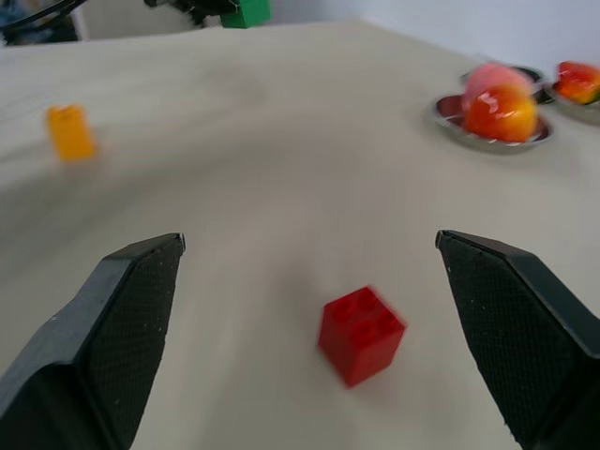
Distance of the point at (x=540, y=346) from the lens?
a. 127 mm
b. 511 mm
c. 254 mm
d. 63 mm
d. 63 mm

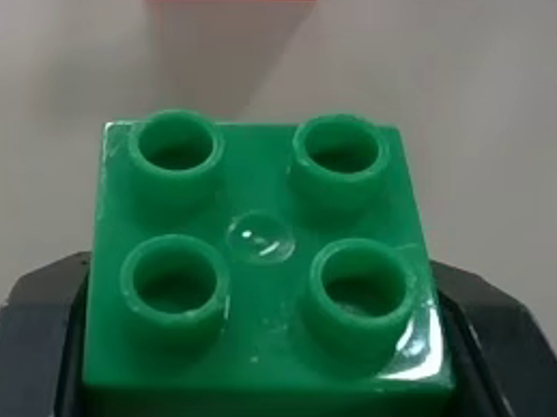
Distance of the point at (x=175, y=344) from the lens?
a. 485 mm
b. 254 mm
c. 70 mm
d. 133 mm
c. 70 mm

